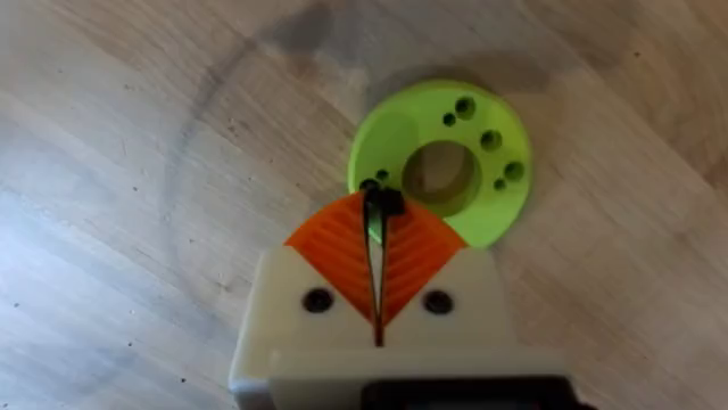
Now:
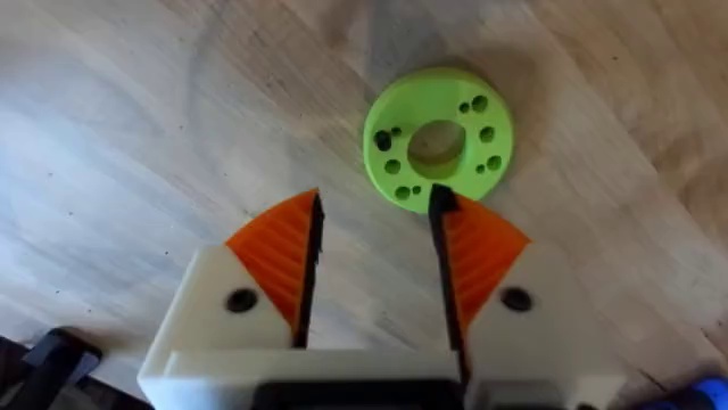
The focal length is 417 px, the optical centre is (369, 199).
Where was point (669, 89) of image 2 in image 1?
[709, 84]
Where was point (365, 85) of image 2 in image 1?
[342, 117]
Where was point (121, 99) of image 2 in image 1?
[64, 163]
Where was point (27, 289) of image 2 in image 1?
out of view
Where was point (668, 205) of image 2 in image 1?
out of view
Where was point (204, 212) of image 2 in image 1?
[169, 288]
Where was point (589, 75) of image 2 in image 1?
[608, 78]
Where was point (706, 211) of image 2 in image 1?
out of view
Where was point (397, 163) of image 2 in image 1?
hidden
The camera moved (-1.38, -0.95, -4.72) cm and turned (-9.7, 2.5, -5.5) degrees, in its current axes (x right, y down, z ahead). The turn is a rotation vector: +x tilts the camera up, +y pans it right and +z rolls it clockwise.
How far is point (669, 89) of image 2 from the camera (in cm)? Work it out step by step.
Match in image 1: (709, 84)
Lens distortion: small
With the camera's turn undone = (709, 84) rotated by (9.7, -2.5, 5.5) degrees = (710, 43)
Disparity in y = 43 - 89 = -46 px
Pixels from centre = 43 - 199 = -156 px
Depth = (focal length * move down - pixels from centre * move ahead) / disparity = (417 * (-0.95) - (-156) * (-4.72)) / (-46) = (-396.15 - 736.32) / (-46) = -1132.47 / (-46) = 24.6 cm
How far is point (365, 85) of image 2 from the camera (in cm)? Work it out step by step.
Match in image 1: (342, 117)
Lens distortion: small
With the camera's turn undone = (342, 117) rotated by (9.7, -2.5, 5.5) degrees = (334, 37)
Disparity in y = 37 - 85 = -48 px
Pixels from centre = 37 - 199 = -162 px
Depth = (focal length * move down - pixels from centre * move ahead) / disparity = (417 * (-0.95) - (-162) * (-4.72)) / (-48) = (-396.15 - 764.64) / (-48) = -1160.79 / (-48) = 24.2 cm
